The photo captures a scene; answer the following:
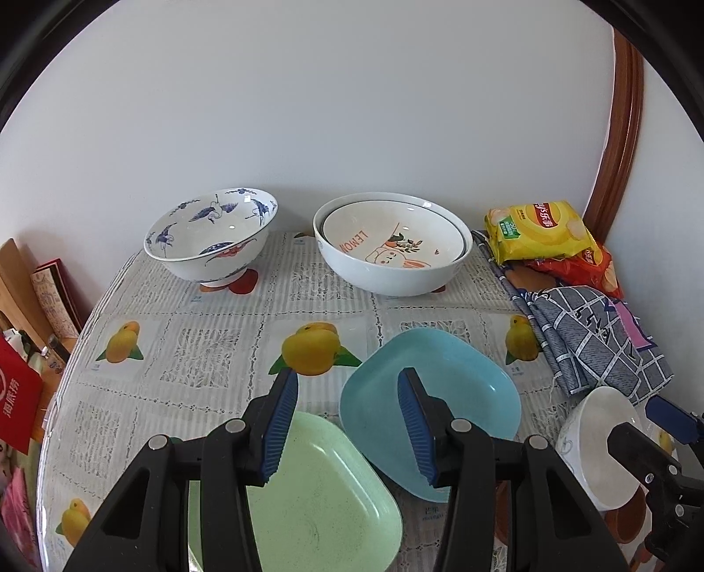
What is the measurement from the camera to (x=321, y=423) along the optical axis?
0.587 ft

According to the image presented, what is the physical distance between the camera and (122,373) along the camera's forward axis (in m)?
0.222

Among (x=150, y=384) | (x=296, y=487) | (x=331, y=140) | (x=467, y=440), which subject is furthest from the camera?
(x=331, y=140)

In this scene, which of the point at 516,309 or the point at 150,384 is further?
the point at 516,309

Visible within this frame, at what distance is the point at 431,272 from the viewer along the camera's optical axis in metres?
0.255

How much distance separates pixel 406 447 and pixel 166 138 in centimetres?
51.4

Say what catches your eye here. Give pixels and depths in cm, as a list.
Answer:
- blue plate (466, 386): 23.2 cm
- crane-painted bowl (212, 238): 36.3 cm
- tabletop (212, 348): 25.8 cm
- green plate (317, 497): 16.1 cm

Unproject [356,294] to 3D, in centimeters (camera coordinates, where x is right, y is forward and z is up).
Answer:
(1.0, 32.5, 1.4)

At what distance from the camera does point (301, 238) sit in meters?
0.408

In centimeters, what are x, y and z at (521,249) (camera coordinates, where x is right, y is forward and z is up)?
(25.2, 32.9, 8.3)

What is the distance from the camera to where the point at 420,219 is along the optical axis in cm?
37.6

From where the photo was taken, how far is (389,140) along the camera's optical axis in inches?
13.67

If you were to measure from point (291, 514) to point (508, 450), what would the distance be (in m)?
0.163

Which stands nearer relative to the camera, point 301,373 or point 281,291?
point 301,373

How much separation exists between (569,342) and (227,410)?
35.5 centimetres

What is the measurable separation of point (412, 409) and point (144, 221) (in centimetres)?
52.4

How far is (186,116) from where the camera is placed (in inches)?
10.94

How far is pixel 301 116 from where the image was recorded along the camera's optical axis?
313 millimetres
